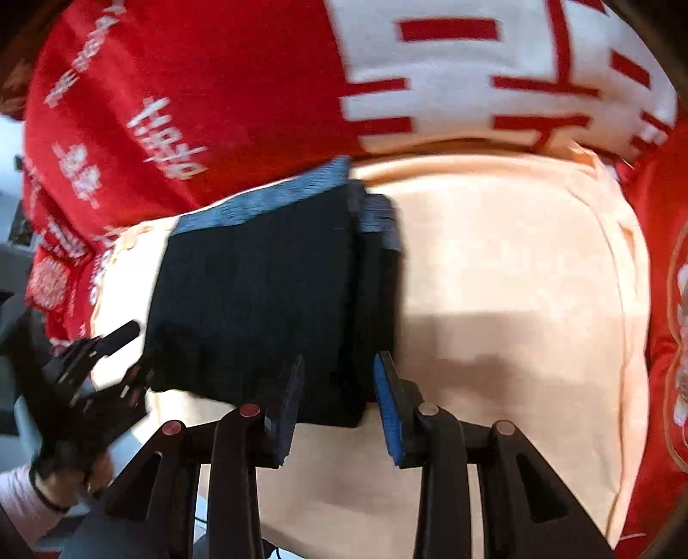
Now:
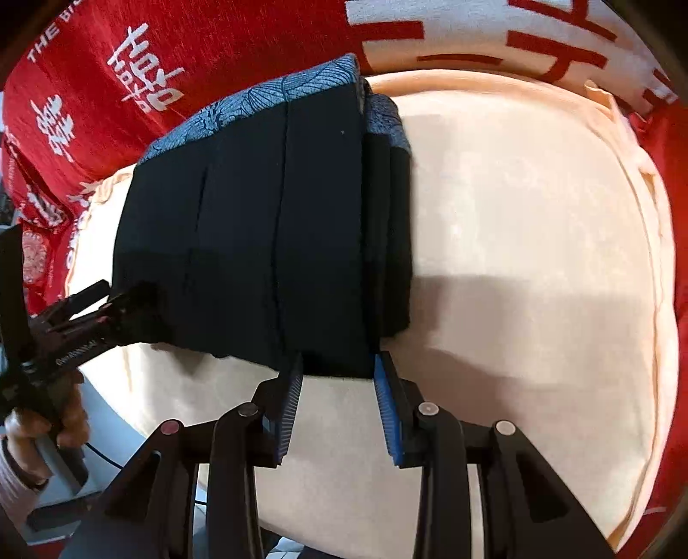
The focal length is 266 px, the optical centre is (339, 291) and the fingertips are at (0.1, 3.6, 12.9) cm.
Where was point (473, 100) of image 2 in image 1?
[461, 181]
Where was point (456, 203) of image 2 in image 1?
[439, 278]
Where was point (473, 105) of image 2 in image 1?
[461, 186]
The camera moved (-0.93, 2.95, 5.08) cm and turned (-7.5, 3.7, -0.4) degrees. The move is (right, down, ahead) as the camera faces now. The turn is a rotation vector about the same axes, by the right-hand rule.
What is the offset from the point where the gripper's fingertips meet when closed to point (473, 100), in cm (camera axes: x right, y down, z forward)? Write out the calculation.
Match in image 1: (461, 181)
Lens distortion: too large to triangulate
Depth by eye ≈ 14.8 cm
Right of the camera ≈ 10.6 cm
Down from the camera ≈ -15.0 cm
From the fingertips = (right, down, depth) - fingertips = (10.6, -15.0, 14.8) - (0.1, 3.6, 12.9) = (10.5, -18.6, 1.9) cm
Between the fingers? no
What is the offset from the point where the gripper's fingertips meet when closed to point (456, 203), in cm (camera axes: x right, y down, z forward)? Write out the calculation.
Match in image 1: (439, 278)
Lens distortion: too large to triangulate
Depth by eye ≈ 15.0 cm
Right of the camera ≈ 7.5 cm
Down from the camera ≈ -5.6 cm
From the fingertips = (right, down, depth) - fingertips = (7.5, -5.6, 15.0) - (0.1, 3.6, 12.9) = (7.4, -9.2, 2.1) cm
Between the fingers? no
